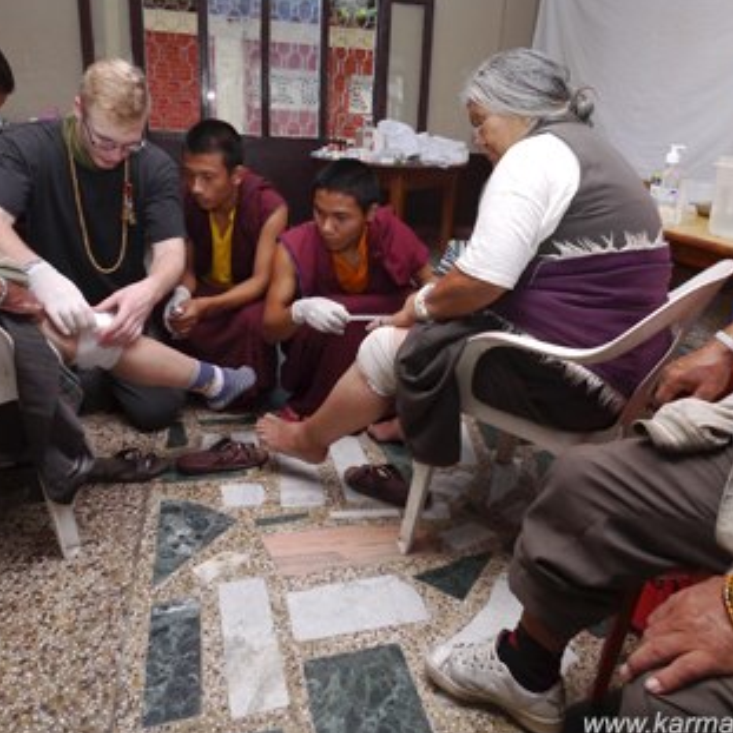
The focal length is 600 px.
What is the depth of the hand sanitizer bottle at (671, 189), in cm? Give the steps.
Endpoints: (671, 144), (668, 226)
Physical span ~ 29.9 cm
Apparent span = sqrt((671 - 668)**2 + (226 - 144)**2) = 82 px
Distance = focal length * physical span / apparent span = 600 * 29.9 / 82 = 218.8 cm
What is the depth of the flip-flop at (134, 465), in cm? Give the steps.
Endpoints: (90, 465), (172, 465)
Physical span ~ 21.5 cm
Apparent span = 172 - 90 = 82 px
Distance = focal length * physical span / apparent span = 600 * 21.5 / 82 = 157.3 cm
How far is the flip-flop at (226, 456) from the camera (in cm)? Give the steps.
Endpoints: (174, 465), (265, 451)
Physical span ~ 25.5 cm
Apparent span = sqrt((265 - 174)**2 + (465 - 451)**2) = 92 px
Distance = focal length * physical span / apparent span = 600 * 25.5 / 92 = 166.3 cm
